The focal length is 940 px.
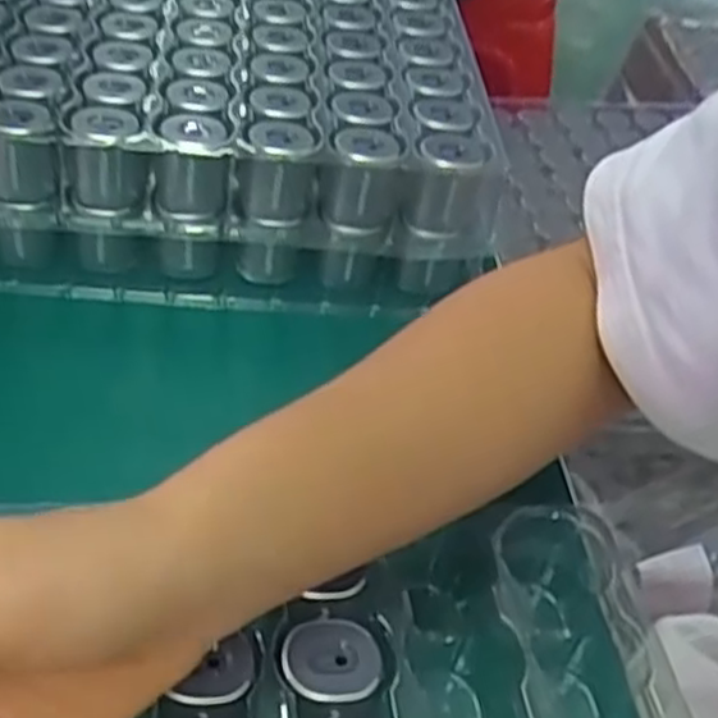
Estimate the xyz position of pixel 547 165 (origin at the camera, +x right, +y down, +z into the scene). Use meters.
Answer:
(0.180, -0.185, 0.942)

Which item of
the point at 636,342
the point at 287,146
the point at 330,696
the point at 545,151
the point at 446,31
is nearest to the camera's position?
the point at 330,696

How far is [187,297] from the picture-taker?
45.0 centimetres

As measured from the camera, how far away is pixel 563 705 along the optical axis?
0.320 metres

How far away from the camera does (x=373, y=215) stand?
1.469 ft

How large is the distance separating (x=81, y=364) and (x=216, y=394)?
7.6 cm

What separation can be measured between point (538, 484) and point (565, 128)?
27.49 inches

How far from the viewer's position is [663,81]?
1643 millimetres

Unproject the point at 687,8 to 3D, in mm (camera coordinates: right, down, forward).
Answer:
(523, -560, 1603)

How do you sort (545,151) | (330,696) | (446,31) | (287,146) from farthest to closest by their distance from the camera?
(545,151) > (446,31) > (287,146) > (330,696)

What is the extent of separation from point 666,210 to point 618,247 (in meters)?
0.023

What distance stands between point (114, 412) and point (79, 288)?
93 millimetres

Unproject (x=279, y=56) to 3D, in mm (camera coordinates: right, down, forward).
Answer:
(-42, -159, 505)

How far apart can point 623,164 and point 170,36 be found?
10.50 inches

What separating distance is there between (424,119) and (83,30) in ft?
0.608

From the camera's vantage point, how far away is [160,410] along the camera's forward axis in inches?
20.37

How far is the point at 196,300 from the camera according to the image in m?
0.453

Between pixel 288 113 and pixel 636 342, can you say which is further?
pixel 288 113

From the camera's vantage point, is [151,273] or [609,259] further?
[151,273]

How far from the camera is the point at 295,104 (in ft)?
1.545

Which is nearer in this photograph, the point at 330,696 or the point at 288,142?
the point at 330,696

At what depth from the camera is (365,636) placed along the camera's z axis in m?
0.286

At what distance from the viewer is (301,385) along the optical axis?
518 millimetres
